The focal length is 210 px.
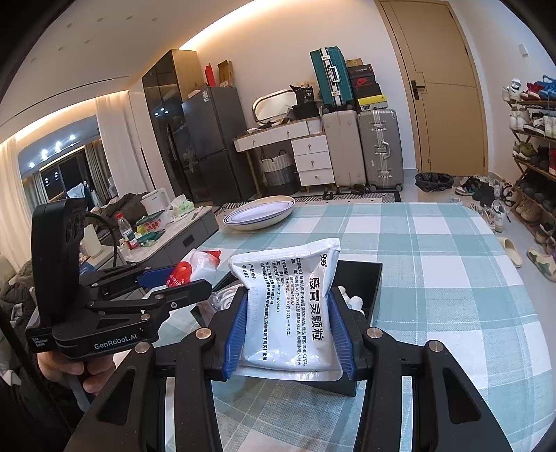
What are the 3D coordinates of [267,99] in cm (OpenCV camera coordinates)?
(-24.1, -162.6, 207.0)

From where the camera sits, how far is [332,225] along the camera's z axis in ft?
1.540

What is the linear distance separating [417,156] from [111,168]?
431.8 cm

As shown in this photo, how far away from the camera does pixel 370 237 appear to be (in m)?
0.389

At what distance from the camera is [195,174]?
2595 mm

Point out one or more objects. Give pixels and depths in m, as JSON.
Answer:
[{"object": "white medicine sachet", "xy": [292, 306], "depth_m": 0.114}]

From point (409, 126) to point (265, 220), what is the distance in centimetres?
212.5

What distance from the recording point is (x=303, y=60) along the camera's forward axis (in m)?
1.696

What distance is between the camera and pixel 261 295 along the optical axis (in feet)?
0.385

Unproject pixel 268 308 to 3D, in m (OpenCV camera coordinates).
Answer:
(-0.011, 0.037, 0.113)

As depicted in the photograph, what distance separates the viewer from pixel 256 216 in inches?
23.53

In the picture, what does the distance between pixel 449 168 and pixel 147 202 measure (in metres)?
2.834

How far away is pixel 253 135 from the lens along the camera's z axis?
1973 millimetres

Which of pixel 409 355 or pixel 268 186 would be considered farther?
pixel 268 186

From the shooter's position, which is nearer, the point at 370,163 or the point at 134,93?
the point at 370,163

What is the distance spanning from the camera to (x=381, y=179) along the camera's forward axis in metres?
1.710

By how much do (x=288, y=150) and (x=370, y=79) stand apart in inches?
49.49

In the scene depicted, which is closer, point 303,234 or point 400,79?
point 303,234
